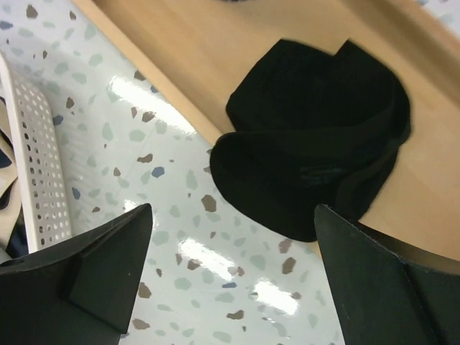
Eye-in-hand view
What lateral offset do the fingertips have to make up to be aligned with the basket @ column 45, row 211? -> Left by 7.4 in.
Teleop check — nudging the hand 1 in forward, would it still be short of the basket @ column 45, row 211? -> Yes.
